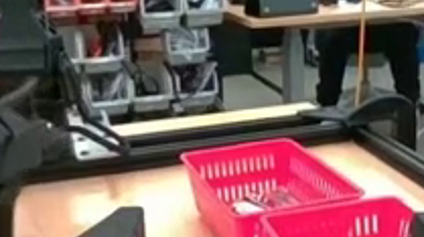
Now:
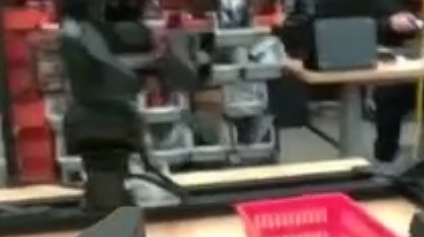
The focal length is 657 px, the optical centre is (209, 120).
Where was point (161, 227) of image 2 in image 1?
[101, 181]
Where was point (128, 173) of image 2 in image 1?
[66, 126]
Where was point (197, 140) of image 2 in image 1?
[139, 90]
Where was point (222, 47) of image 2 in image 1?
out of view
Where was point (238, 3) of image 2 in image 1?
out of view
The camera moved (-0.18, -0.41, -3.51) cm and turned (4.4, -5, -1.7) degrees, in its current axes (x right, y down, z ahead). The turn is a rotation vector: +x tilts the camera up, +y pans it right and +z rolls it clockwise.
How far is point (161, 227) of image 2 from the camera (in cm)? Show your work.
Same point in image 1: (101, 181)
Lens distortion: small
With the camera's turn undone = (101, 181) rotated by (-4.4, 5, 1.7) degrees = (156, 229)
Parallax in x = 156 - 161 = -5 px, too small to triangulate
Depth ≈ 74.0 cm
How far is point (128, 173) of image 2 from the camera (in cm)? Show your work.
Same point in image 1: (66, 126)
Lens distortion: small
With the camera's turn undone = (66, 126) rotated by (-4.4, 5, 1.7) degrees = (124, 173)
Parallax in x = 124 - 128 = -4 px, too small to triangulate
Depth ≈ 77.2 cm
